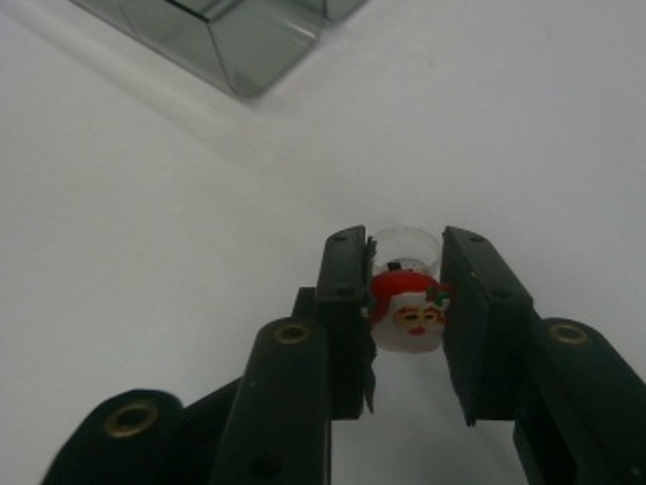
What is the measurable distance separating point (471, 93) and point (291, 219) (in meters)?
0.10

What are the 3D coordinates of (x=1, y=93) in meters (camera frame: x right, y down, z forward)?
(-0.144, -0.067, 0.210)

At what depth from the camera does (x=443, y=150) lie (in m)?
0.18

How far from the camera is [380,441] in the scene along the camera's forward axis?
0.13m

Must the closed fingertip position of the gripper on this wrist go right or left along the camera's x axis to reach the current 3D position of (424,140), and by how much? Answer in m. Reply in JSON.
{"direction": "right", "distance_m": 0.024}

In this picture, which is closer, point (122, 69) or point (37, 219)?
point (37, 219)

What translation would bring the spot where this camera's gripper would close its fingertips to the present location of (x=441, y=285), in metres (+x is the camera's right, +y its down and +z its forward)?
(0.005, 0.002, -0.024)

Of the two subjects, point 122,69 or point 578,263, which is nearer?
point 578,263

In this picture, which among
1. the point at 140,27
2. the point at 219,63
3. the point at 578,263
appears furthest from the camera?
the point at 140,27

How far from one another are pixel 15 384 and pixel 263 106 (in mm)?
136

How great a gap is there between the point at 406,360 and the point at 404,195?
0.208 ft

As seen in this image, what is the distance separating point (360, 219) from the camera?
0.17 metres

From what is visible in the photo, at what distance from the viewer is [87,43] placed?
221 mm

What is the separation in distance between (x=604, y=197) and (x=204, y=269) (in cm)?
15.4

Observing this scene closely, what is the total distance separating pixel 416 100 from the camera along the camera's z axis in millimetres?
190

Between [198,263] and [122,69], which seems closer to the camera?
[198,263]

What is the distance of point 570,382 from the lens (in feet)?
0.18

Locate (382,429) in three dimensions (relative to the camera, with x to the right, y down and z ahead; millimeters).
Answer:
(18, 57, 133)

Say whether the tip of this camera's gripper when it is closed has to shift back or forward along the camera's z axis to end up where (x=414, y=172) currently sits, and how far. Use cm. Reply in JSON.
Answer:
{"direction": "forward", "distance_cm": 6.2}

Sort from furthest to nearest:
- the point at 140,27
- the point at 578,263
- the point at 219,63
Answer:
the point at 140,27 → the point at 219,63 → the point at 578,263

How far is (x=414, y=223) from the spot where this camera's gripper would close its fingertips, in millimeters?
56

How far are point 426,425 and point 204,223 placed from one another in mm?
107

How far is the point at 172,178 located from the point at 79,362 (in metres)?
0.07

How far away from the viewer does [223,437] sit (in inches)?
2.03

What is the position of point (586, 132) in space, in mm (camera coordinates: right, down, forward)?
(111, -46, 175)

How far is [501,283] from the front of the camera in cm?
7.4

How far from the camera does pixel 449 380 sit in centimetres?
13.8
